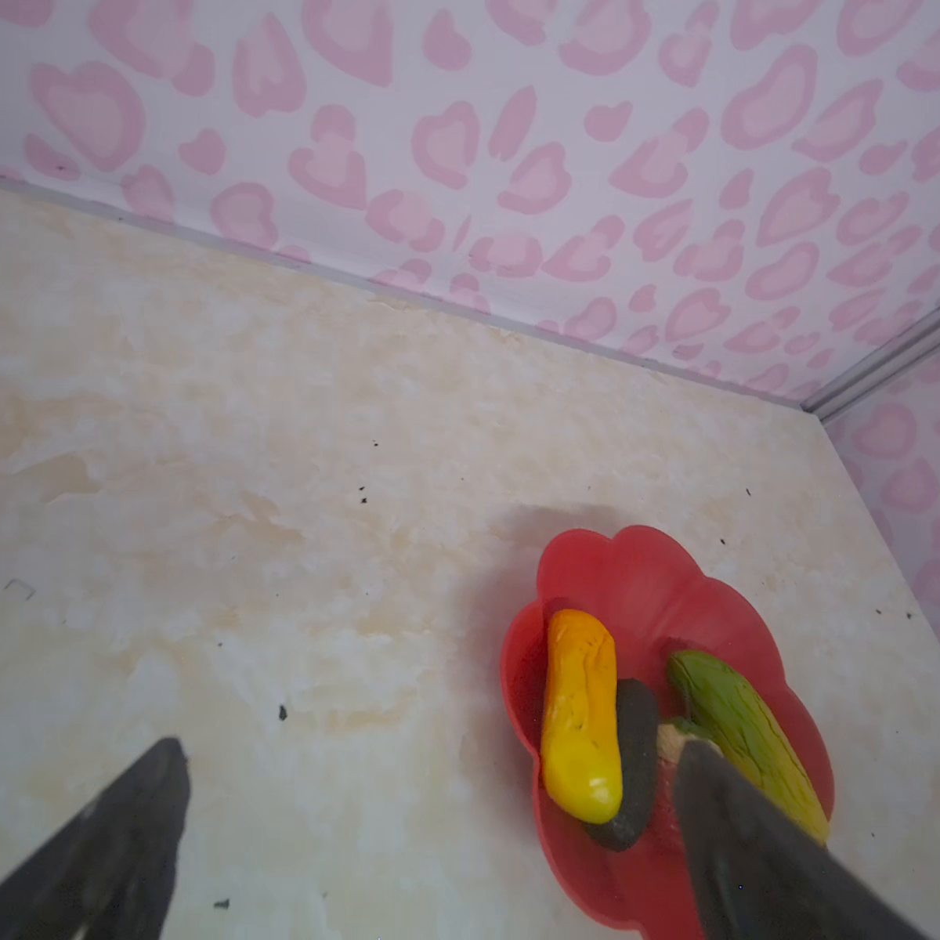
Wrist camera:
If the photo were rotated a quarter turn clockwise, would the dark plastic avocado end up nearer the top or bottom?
Bottom.
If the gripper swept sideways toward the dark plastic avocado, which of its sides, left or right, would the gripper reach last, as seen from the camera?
Right.
